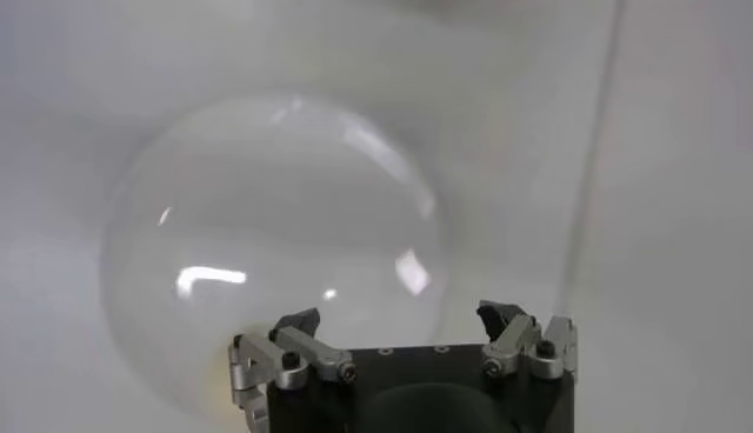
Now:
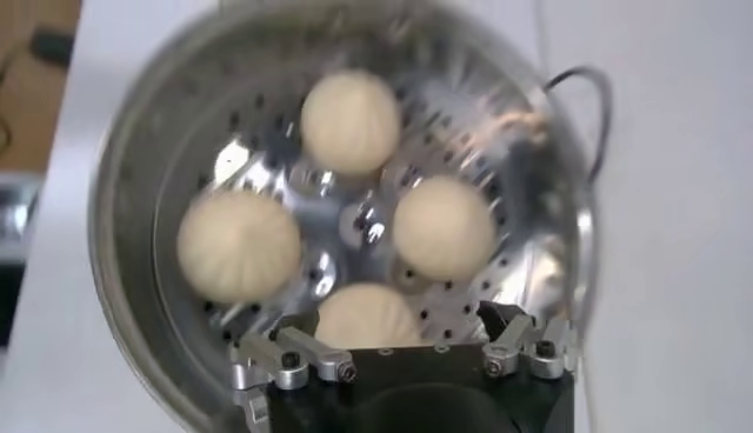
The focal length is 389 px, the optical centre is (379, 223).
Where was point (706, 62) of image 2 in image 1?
out of view
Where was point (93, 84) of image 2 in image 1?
out of view
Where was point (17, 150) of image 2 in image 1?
out of view
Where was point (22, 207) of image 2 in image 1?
out of view
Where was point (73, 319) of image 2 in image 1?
out of view
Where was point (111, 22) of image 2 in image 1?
out of view
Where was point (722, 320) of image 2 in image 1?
out of view
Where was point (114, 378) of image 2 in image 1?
out of view
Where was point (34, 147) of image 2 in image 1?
out of view
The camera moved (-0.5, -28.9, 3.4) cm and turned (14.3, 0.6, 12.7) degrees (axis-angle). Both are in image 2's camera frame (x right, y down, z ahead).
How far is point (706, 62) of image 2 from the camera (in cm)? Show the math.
Same point in image 1: out of view, so can't triangulate
Estimated depth ≈ 65.0 cm
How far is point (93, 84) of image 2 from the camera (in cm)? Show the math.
Same point in image 1: out of view, so can't triangulate
Estimated depth ≈ 42.9 cm
